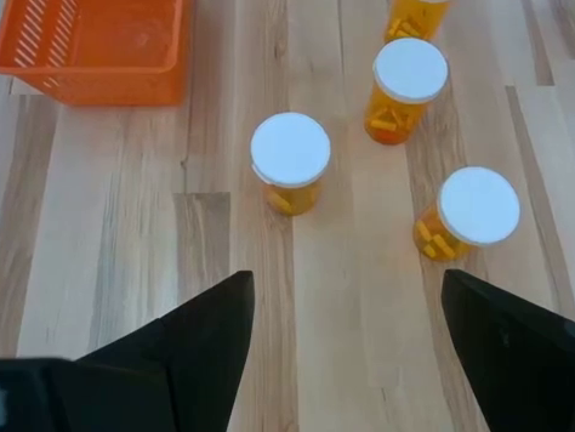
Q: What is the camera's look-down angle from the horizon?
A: 72 degrees
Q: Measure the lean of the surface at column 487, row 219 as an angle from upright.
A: 89 degrees
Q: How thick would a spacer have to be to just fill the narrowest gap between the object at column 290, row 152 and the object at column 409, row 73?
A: 47 millimeters
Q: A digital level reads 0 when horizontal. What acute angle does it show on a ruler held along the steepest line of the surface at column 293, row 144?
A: 0 degrees
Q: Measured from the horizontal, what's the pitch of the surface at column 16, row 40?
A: 78 degrees
